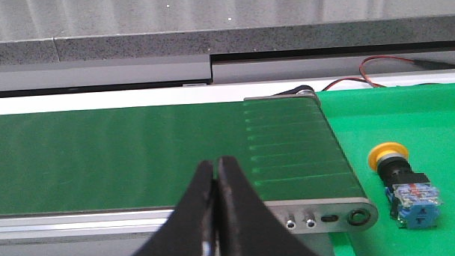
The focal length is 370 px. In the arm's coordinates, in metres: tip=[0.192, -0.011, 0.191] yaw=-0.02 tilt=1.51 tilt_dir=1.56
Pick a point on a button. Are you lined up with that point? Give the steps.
Button: pixel (400, 183)
Where the gripper would land if it went straight down: below the picture
Offset right in the picture ≈ 0.148 m
Offset up in the picture ≈ 0.170 m
Picture right, in the arm's axes = (cos(yaw), sin(yaw)) = (cos(-0.02), sin(-0.02)) = (1.000, -0.020)
Picture up, in the arm's axes = (-sin(yaw), cos(yaw)) = (0.020, 1.000)
Move = offset right × picture right + offset up × picture up = 0.148 × (1.000, -0.020) + 0.170 × (0.020, 1.000) = (0.151, 0.167) m
New position = tip + move = (0.192, -0.011) + (0.151, 0.167) = (0.343, 0.156) m
Length of the move = √(0.151² + 0.167²) = 0.225 m
Lined up (within 0.02 m)? 0.225 ≥ 0.02, so no
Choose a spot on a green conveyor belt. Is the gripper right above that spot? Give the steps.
Green conveyor belt: pixel (149, 148)
Where the gripper would land if it went straight down: below the picture
Offset right in the picture ≈ -0.071 m
Offset up in the picture ≈ 0.184 m
Picture right, in the arm's axes = (cos(yaw), sin(yaw)) = (cos(-0.02), sin(-0.02)) = (1.000, -0.020)
Picture up, in the arm's axes = (-sin(yaw), cos(yaw)) = (0.020, 1.000)
Move = offset right × picture right + offset up × picture up = -0.071 × (1.000, -0.020) + 0.184 × (0.020, 1.000) = (-0.067, 0.185) m
New position = tip + move = (0.192, -0.011) + (-0.067, 0.185) = (0.125, 0.174) m
Length of the move = √((-0.067)² + 0.185²) = 0.197 m
Lined up (within 0.02 m)? 0.197 ≥ 0.02, so no
